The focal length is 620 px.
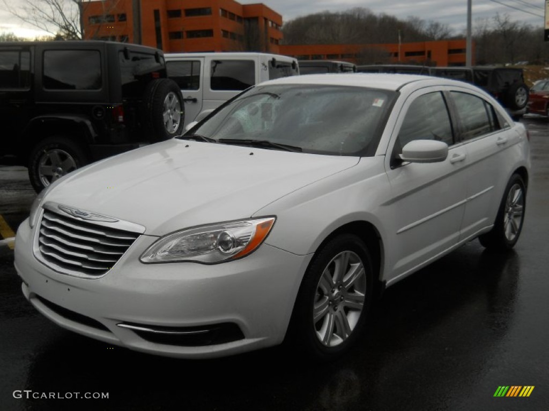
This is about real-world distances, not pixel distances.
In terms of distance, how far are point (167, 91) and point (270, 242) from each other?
5.79m

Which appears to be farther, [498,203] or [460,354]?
[498,203]

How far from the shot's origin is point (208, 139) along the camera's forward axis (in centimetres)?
459

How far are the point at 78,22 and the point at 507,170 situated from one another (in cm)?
2079

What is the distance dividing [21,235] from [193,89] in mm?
8481

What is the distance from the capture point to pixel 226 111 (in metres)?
4.98

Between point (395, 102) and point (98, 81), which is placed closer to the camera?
point (395, 102)

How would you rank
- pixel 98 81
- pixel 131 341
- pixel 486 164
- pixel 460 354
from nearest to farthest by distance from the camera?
pixel 131 341 → pixel 460 354 → pixel 486 164 → pixel 98 81

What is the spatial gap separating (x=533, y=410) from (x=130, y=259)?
2062 mm

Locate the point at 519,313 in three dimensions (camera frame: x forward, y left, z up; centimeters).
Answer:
(424, -167, -74)

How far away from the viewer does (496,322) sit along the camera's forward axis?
4.09 meters

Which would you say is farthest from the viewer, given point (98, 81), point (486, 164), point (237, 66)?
point (237, 66)

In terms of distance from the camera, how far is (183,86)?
11.9 meters

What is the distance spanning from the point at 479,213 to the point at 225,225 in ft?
8.86

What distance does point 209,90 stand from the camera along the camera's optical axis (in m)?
11.6

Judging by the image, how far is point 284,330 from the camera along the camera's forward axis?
3129 millimetres

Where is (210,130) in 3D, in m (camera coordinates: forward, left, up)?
(4.76, 0.49, 0.57)

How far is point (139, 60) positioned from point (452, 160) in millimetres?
5279

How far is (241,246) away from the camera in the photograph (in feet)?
9.70

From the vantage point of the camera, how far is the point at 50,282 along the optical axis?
10.4 feet

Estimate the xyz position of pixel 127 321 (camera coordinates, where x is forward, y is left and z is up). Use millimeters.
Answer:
(2916, 687, -546)

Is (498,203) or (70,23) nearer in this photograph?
(498,203)

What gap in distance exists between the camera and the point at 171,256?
293 cm
